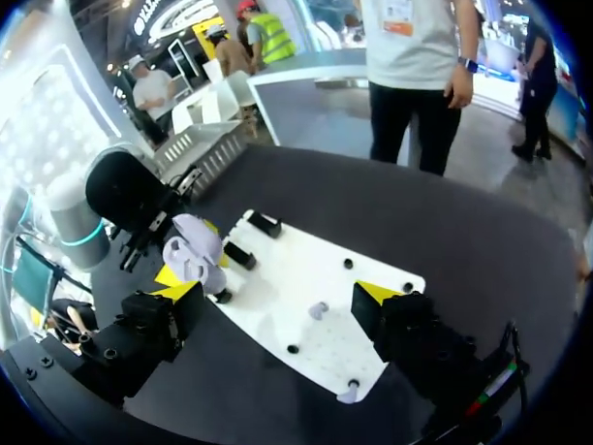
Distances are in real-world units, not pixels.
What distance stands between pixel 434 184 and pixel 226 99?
2030 mm

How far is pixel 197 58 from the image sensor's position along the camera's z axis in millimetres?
3447

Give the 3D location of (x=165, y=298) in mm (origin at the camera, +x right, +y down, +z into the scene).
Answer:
(-55, 33, 69)

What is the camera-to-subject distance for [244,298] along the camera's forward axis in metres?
0.260

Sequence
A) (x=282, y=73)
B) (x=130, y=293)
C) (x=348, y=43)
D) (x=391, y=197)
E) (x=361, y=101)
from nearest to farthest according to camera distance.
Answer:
(x=391, y=197)
(x=130, y=293)
(x=282, y=73)
(x=348, y=43)
(x=361, y=101)

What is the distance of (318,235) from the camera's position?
0.289 metres

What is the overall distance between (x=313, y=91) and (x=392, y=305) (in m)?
2.053

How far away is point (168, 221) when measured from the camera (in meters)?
0.181

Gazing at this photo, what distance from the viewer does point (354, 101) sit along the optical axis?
1.734 metres

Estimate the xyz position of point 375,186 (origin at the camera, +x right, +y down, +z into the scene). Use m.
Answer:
(0.126, -0.056, 0.307)

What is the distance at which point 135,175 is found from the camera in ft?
0.501

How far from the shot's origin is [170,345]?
0.059 metres

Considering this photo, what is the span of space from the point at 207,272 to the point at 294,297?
0.479 feet

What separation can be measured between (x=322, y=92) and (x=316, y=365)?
211.7 cm

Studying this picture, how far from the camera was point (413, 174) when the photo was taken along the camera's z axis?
11.69 inches

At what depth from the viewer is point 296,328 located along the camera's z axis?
217mm

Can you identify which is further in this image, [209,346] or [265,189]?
[265,189]

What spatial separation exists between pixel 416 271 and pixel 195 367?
1.066 ft

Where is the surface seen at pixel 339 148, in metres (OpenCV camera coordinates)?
(0.336, -0.564, 1.488)

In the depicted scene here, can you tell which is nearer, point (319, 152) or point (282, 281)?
point (282, 281)

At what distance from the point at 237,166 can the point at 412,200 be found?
1.258 ft

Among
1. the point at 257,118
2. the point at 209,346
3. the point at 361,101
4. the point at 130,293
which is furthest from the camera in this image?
the point at 257,118

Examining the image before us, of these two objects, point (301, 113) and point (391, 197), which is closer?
point (391, 197)
